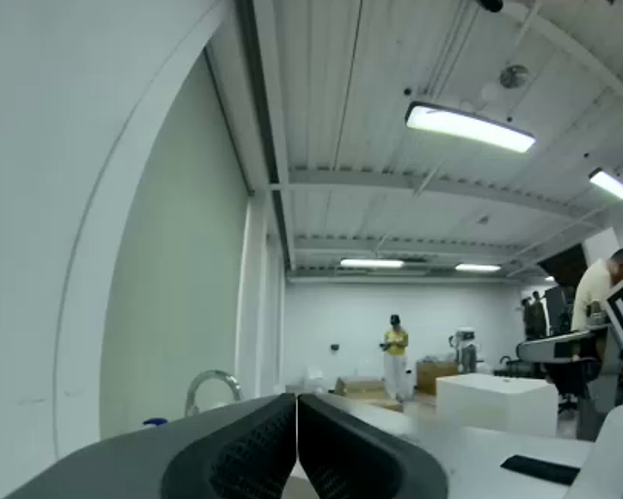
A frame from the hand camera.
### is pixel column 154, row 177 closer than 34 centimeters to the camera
No.

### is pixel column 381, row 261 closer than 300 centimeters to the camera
No.

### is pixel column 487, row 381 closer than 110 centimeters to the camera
No.

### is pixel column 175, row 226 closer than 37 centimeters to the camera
No.

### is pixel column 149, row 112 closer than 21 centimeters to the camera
No.

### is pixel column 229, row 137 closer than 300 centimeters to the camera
Yes.

